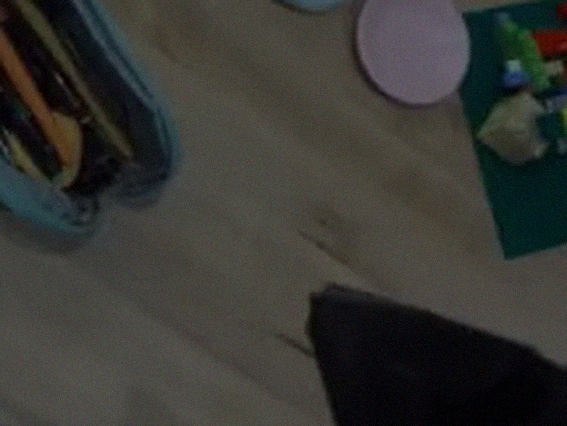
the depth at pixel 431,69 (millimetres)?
638mm
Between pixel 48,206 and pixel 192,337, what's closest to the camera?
Pixel 48,206
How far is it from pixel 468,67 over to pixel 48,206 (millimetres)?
313mm
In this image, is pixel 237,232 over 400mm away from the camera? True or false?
True
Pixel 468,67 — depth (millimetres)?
658mm
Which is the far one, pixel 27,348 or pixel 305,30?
Pixel 305,30
